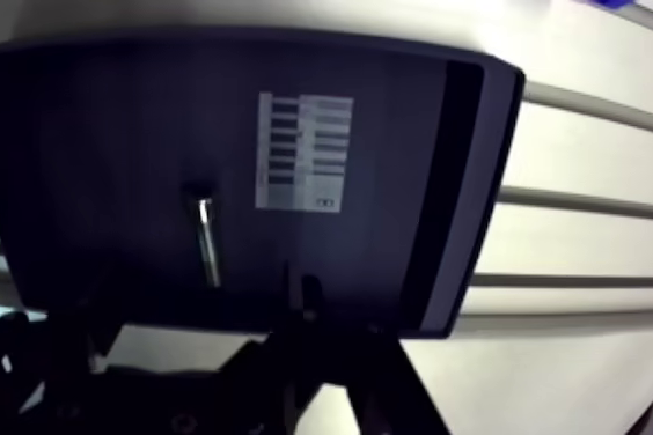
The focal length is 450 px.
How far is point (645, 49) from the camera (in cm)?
14.3
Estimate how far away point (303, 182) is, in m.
0.181
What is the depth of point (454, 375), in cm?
23.6
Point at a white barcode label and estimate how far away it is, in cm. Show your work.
Location: (306, 119)
Edge pixels: (257, 150), (347, 155)
Span in the image = √((347 - 257)² + (155 - 150)²) = 90 px
Real span ≈ 3.6 cm
Depth = focal length × real span / span in the image = 450 × 3.6 / 90 = 18.0 cm
